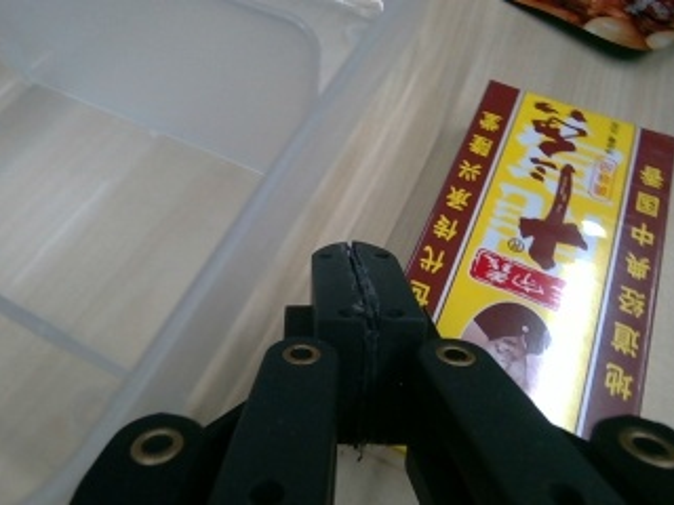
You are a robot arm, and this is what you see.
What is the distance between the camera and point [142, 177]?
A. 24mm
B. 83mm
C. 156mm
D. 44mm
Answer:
C
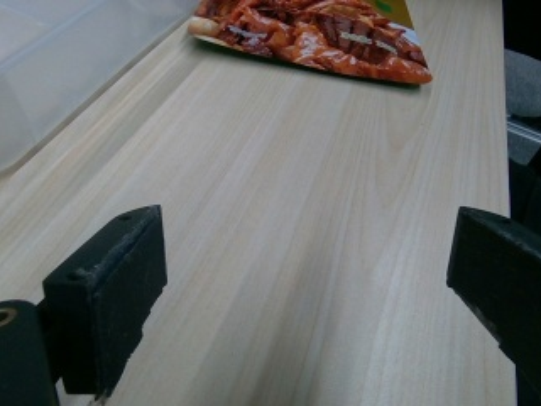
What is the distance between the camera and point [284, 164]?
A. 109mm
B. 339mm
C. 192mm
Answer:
C
